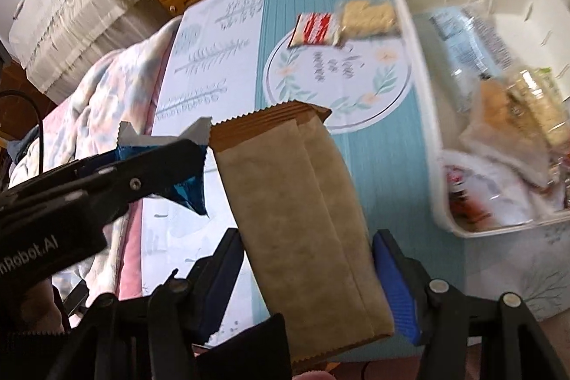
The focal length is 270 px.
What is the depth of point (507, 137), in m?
0.171
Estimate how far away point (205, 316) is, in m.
0.065
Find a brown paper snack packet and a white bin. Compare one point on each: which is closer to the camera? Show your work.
Brown paper snack packet: at (303, 221), depth ≈ 10.8 cm
White bin: at (420, 56), depth ≈ 19.7 cm
Comparison: 10.8 < 19.7
Answer: brown paper snack packet
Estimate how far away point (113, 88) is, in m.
0.715
